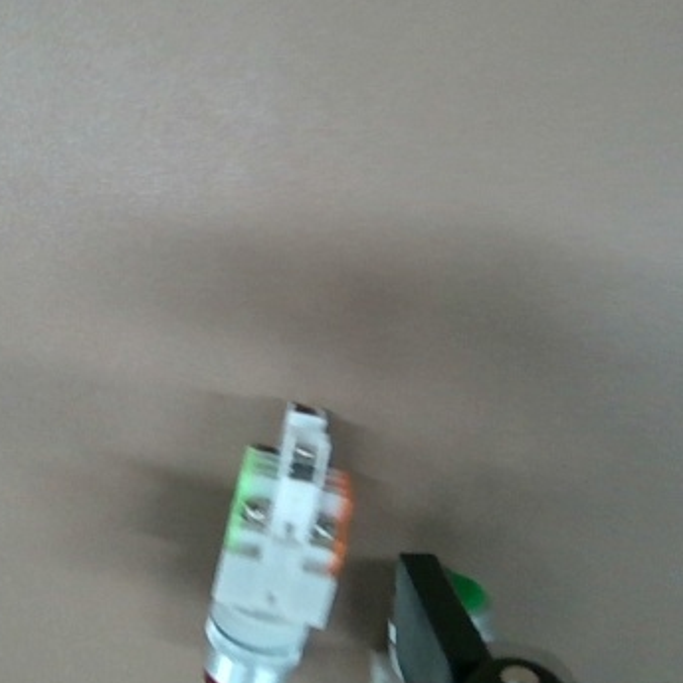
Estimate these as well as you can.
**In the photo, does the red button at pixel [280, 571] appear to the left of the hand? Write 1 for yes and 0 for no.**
0

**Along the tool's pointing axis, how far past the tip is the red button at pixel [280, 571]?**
3.6 cm in the pointing direction.

